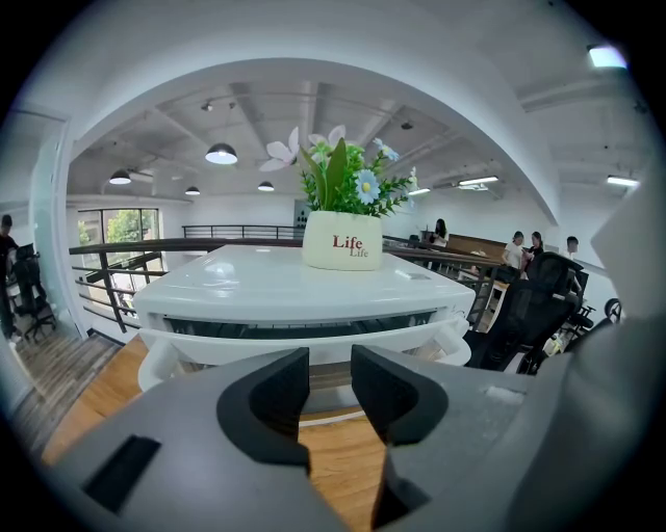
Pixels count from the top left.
Distance of pixel x=237, y=314 relative to pixel x=323, y=295? I need it in inches. Reply in plain English. About 2.9 inches apart.
Distance of pixel x=394, y=399 relative to pixel x=325, y=210? I need it in inches. Reply in plain English. About 8.0 inches apart.
Distance of pixel x=251, y=261 relative to pixel x=380, y=124? I need it in inches. Reply in plain English. About 160.9 inches apart.
Along the viewing direction, how far away is pixel x=325, y=210? I need it in inches. Reply in plain English. 7.9 inches, roughly.
In this picture, how far from the camera is pixel x=394, y=399? I need it in inches. Reply in plain English. 2.4 inches from the camera.
camera to pixel x=323, y=295 distance pls
I need it in inches. Reply in plain English. Roughly 5.5 inches from the viewpoint.
From the camera's viewpoint, is pixel x=251, y=261 closer in than pixel x=237, y=314? Answer yes or no. no
